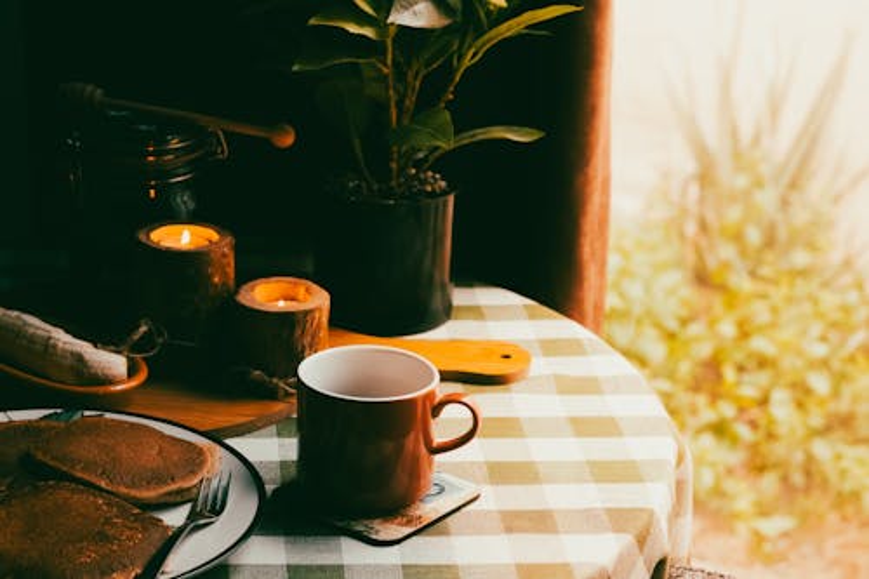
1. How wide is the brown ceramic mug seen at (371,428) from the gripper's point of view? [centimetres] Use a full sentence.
To fit around the brown ceramic mug seen at (371,428), the fingers should spread 10 cm.
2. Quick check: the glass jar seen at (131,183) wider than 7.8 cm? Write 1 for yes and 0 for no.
1
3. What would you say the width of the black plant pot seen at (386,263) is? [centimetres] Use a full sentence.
The black plant pot seen at (386,263) has a width of 10 cm.
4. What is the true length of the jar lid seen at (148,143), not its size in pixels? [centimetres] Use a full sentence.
The physical length of the jar lid seen at (148,143) comes to roughly 11 cm.
